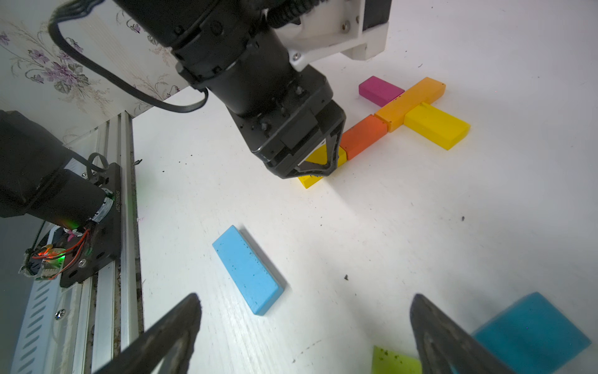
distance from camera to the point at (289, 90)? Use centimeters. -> Maybe 15.2 centimeters.
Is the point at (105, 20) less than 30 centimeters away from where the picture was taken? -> No
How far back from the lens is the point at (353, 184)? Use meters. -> Its depth is about 0.234 meters.
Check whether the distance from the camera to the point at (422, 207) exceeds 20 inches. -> No
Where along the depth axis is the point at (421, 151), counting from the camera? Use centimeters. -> About 23.6 centimeters from the camera.
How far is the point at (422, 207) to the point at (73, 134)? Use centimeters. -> That's roughly 71.5 centimeters.
